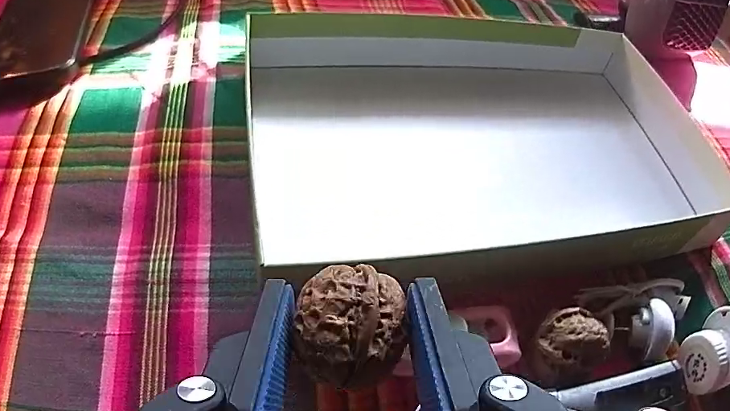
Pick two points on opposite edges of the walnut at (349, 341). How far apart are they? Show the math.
Actual size ≈ 2.9 cm
Edge pixels: (349, 265), (349, 388)
Apparent size = 388 - 265 = 123 px
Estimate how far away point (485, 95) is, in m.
0.27
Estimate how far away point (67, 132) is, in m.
0.22
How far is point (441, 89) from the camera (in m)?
0.27
